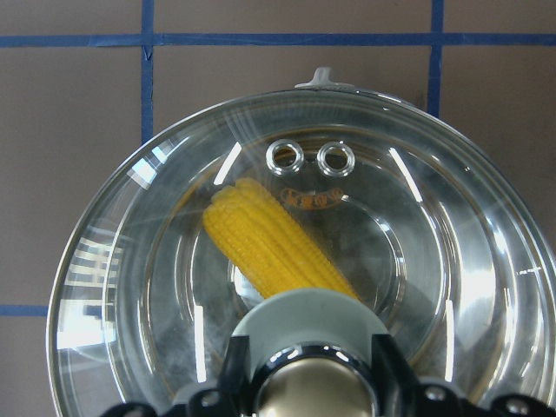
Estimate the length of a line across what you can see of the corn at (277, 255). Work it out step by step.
Real span ≈ 4.7 cm
Endpoints: (250, 281), (304, 231)
Span in pixels = √((304 - 250)² + (281 - 231)²) = 74 px
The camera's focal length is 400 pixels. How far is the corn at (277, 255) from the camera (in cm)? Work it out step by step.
Distance = focal length · real span / span in pixels = 400 · 4.7 / 74 = 25.4 cm
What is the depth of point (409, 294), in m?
0.289
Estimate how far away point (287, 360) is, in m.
0.140
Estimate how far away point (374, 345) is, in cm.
14.9
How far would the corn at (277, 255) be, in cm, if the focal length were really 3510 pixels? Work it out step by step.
Distance = focal length · real span / span in pixels = 3510 · 4.7 / 74 = 222.9 cm
